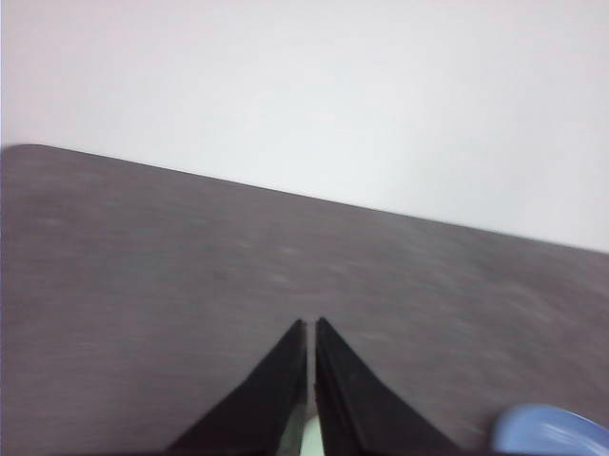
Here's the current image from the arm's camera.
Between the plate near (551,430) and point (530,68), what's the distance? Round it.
0.59 metres
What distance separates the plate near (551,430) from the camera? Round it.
0.46 metres
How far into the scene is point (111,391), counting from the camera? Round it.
0.36 metres
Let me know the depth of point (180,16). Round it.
0.62 metres
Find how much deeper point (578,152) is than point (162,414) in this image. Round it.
0.50 metres
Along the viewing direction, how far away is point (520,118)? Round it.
0.80 metres
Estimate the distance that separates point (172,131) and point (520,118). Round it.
0.62 metres
